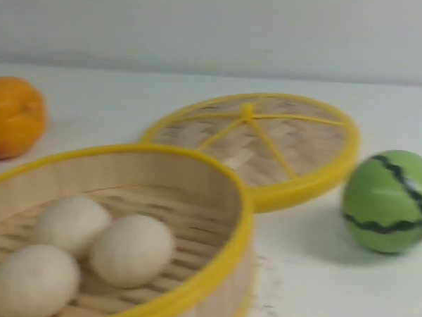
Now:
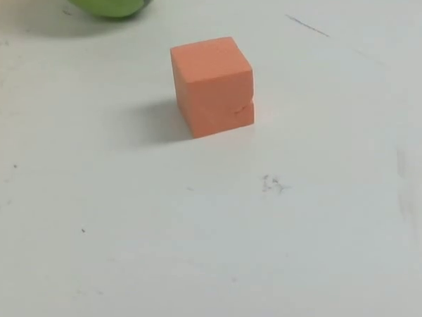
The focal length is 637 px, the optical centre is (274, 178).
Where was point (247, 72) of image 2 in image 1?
out of view
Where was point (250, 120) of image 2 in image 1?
out of view
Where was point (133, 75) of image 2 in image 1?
[395, 316]
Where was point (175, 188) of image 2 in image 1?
out of view
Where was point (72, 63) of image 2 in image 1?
[344, 291]
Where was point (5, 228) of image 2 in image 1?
out of view
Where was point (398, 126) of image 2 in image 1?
out of view
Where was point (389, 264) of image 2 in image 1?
out of view
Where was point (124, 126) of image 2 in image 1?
out of view
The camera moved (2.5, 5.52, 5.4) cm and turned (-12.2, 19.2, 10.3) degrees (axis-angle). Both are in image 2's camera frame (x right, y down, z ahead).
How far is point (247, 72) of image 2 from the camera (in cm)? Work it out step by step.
Match in image 1: out of view, so can't triangulate
Depth by eye ≈ 31.2 cm
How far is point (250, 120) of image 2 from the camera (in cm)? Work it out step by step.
Match in image 1: out of view, so can't triangulate
Depth by eye ≈ 33.3 cm
